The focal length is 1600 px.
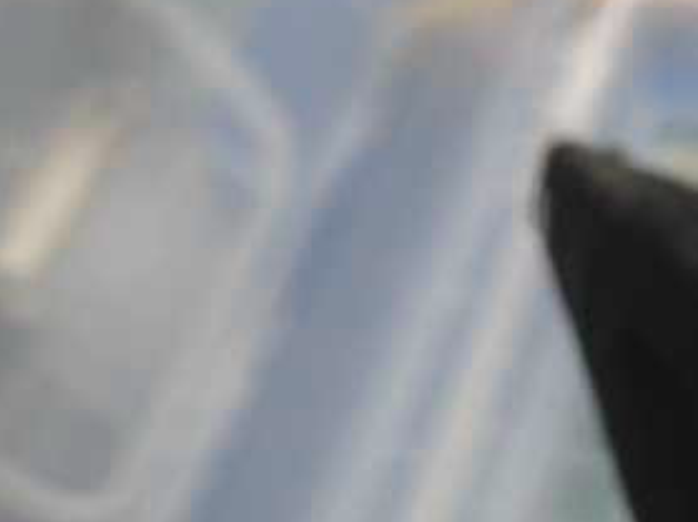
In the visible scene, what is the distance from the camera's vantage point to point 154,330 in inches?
17.24

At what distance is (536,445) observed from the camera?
45.2 centimetres

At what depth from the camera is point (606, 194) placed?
5.68 inches

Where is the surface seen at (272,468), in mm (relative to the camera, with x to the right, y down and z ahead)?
(-21, 55, 435)

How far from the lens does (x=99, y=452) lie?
0.419 meters

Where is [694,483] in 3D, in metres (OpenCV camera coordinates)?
(0.028, 0.018, 0.136)

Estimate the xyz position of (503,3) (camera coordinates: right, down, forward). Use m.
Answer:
(0.050, -0.084, 0.520)

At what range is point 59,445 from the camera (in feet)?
1.344

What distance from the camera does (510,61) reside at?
20.08 inches

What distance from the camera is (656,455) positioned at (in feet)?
0.455

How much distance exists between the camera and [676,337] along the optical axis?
0.129 metres

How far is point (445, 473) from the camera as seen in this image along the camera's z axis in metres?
0.413
